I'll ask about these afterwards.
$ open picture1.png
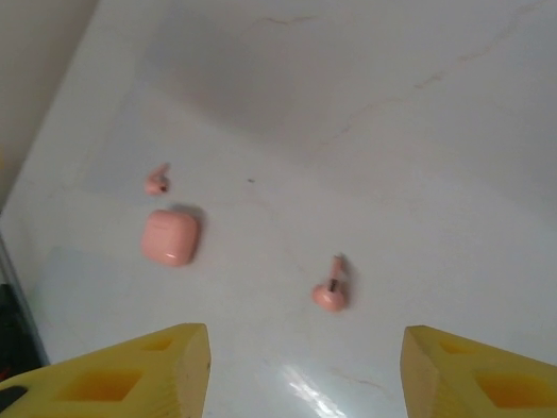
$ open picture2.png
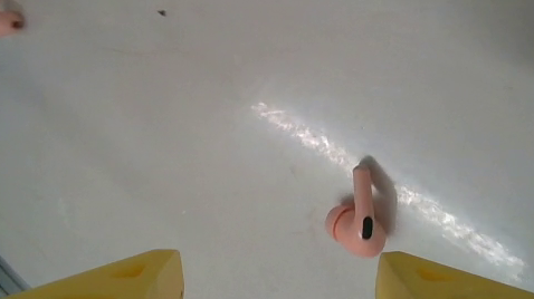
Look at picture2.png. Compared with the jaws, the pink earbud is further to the right in the image.
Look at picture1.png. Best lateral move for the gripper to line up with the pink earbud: left.
